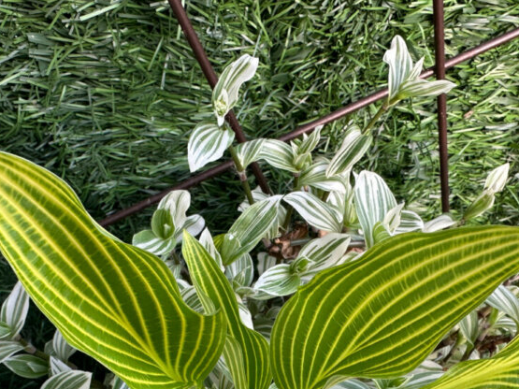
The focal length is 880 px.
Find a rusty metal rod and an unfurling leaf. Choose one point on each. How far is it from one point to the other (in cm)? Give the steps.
Rusty metal rod: at (165, 193), depth: about 60.5 cm
Unfurling leaf: at (208, 144), depth: about 52.8 cm
Offset across the image: about 4.1 cm
Depth offset = 60.5 - 52.8 = 7.7 cm
Straight-line distance = sqrt(offset across the image^2 + depth offset^2) = sqrt(4.1^2 + 7.7^2) = 8.7 cm
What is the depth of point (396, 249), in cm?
35.9
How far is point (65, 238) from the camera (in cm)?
35.8
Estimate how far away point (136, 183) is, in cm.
62.6
